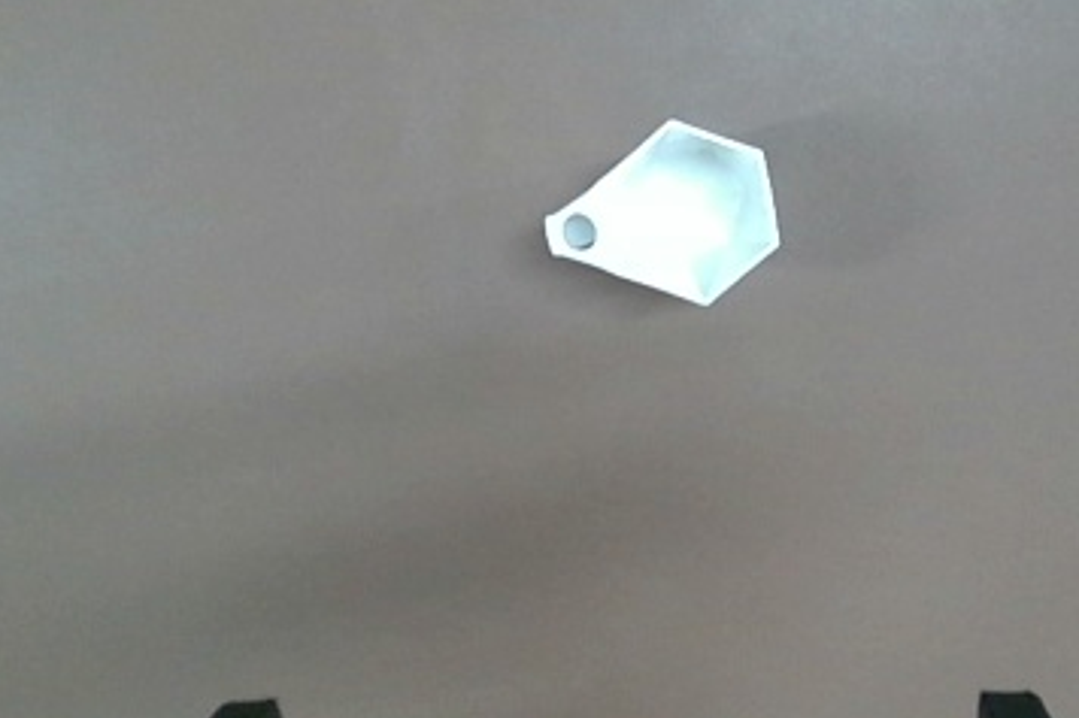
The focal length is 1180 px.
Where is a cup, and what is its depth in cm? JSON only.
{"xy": [665, 213], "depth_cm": 58.8}
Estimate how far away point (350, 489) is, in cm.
66.2
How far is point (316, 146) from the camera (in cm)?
63.4
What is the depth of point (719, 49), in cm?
62.4
